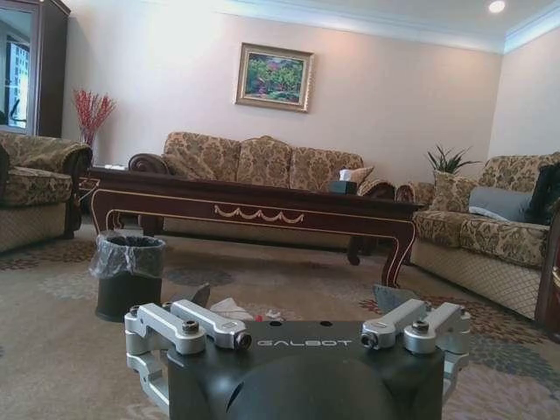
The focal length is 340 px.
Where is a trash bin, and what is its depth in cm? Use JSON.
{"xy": [127, 262], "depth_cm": 112.4}
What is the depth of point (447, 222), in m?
2.145
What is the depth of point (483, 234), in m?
1.814
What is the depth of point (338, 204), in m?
1.783
